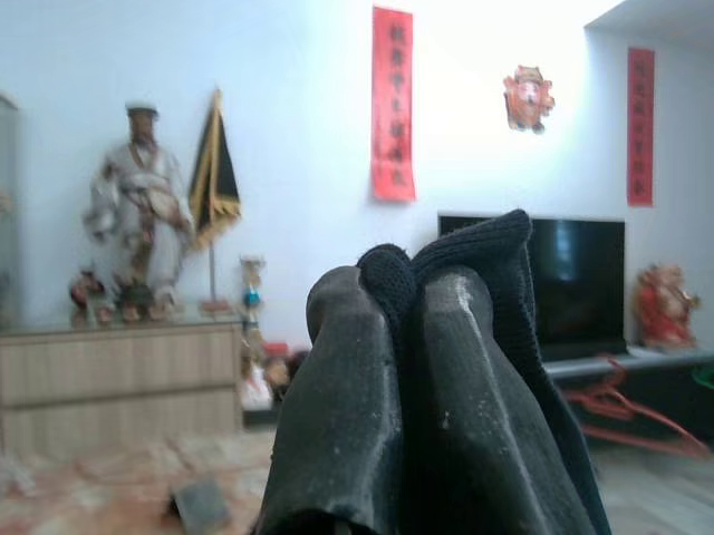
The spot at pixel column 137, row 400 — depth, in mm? Somewhere near 1061 millimetres.
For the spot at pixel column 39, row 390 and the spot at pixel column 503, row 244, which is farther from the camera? That would be the spot at pixel column 39, row 390.
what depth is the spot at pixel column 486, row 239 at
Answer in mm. About 102 millimetres from the camera.
